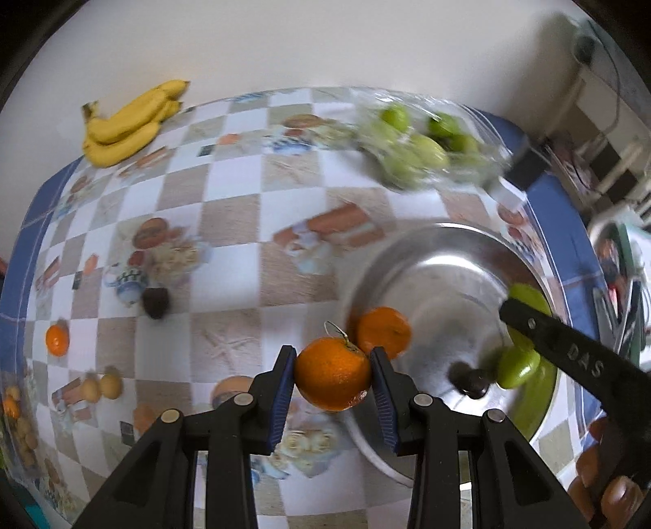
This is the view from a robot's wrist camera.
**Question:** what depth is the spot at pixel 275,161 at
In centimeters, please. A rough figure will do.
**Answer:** 26

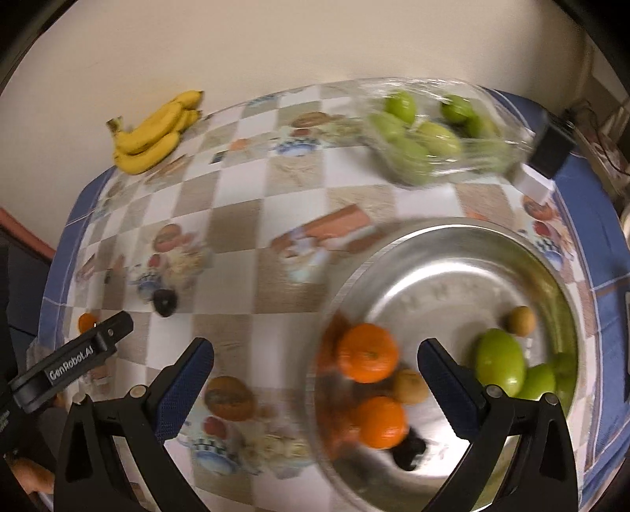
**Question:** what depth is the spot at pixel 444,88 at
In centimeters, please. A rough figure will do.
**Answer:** 21

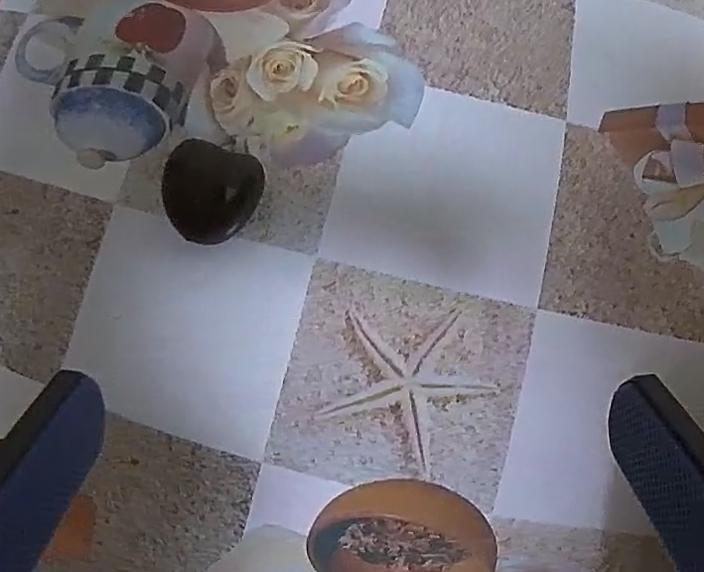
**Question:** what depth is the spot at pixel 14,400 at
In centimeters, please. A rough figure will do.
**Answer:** 17

